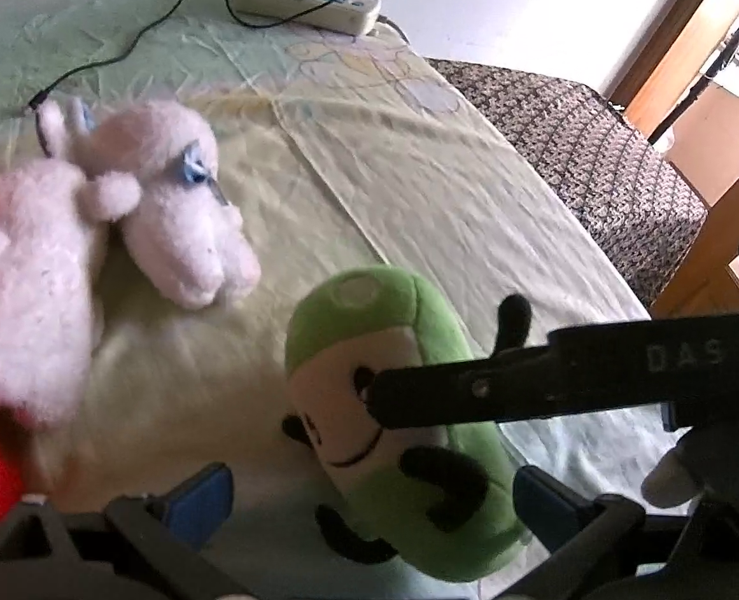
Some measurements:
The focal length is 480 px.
**is the point at (513, 5) nearer to camera compared to the point at (61, 476)
1: Yes
2: No**
2

**Give me the depth of the point at (565, 268).
1: 13 inches
2: 23 inches
3: 39 inches**
1

**Tell me the distance from the camera to the point at (360, 286).
1: 7 inches
2: 4 inches
3: 13 inches**
1

**Is the point at (494, 385) nearer the camera than the point at (658, 391) is?
1: No
2: Yes**
1

